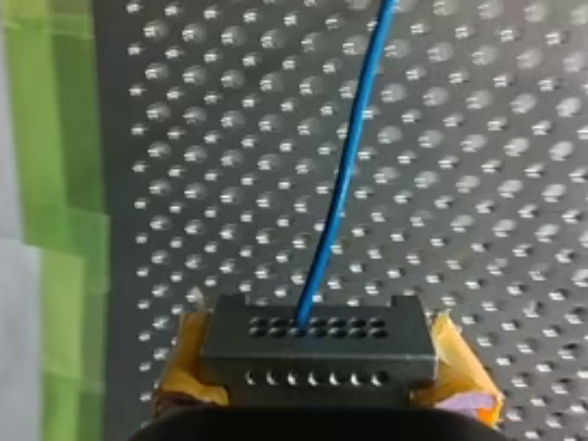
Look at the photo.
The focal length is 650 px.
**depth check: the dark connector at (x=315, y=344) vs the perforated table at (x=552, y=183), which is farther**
The perforated table, by depth.

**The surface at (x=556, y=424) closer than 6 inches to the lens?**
no

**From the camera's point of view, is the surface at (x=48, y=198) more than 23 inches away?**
no

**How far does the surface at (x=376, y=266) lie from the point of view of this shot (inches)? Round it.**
It's about 13 inches away.

